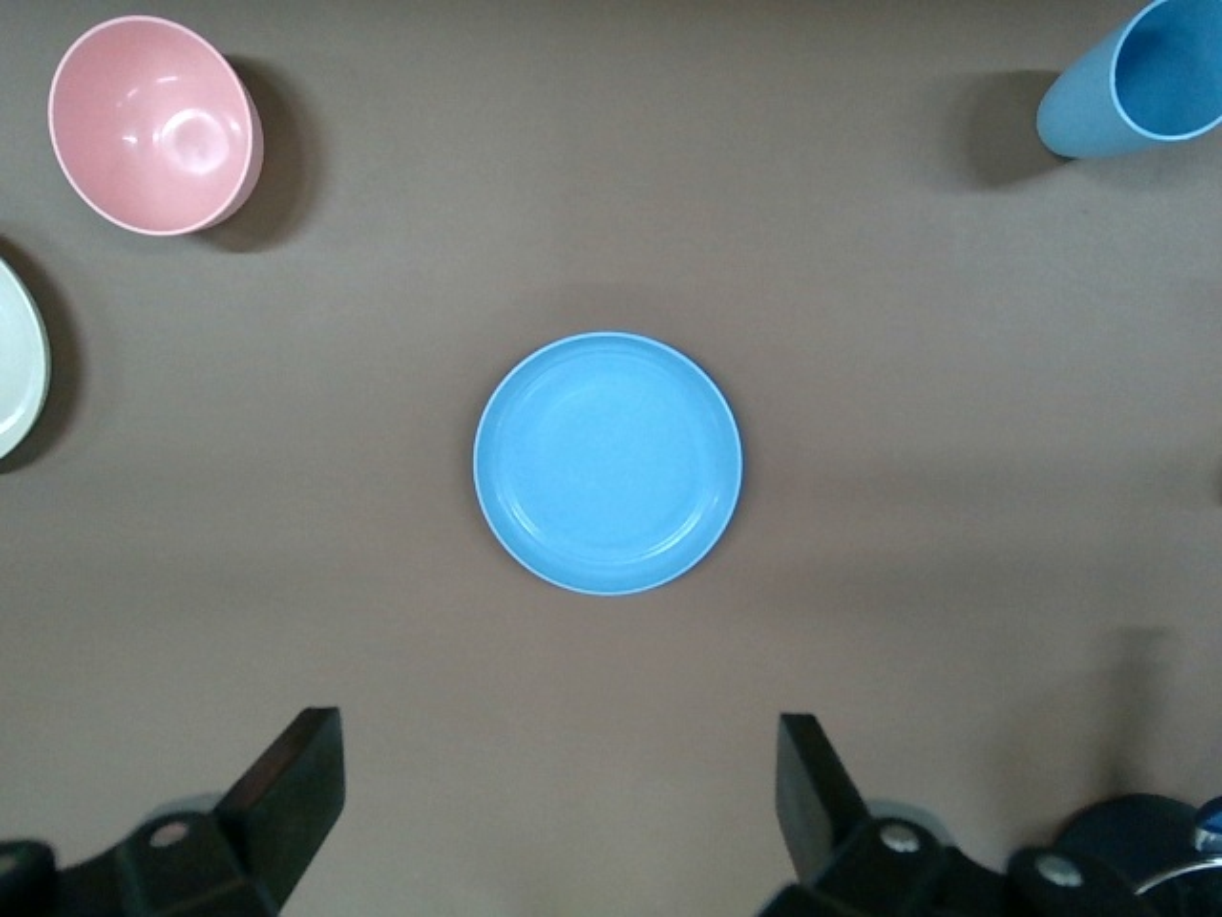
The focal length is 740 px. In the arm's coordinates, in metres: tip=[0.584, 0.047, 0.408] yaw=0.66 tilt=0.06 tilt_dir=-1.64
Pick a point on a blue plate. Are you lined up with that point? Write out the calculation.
Blue plate: at (608, 449)
Going straight down, the gripper lands at: (618, 454)
Offset right in the picture ≈ -0.008 m
Offset up in the picture ≈ 0.003 m
Picture right, in the arm's axes = (cos(yaw), sin(yaw)) = (cos(0.66), sin(0.66)) = (0.790, 0.613)
Picture up, in the arm's axes = (-sin(yaw), cos(yaw)) = (-0.613, 0.790)
Move = offset right × picture right + offset up × picture up = -0.008 × (0.790, 0.613) + 0.003 × (-0.613, 0.790) = (-0.008, -0.003) m
New position = tip + move = (0.584, 0.047) + (-0.008, -0.003) = (0.576, 0.044) m
Length of the move = √((-0.008)² + (-0.003)²) = 0.009 m
Lined up (within 0.02 m)? 0.009 < 0.02, so yes
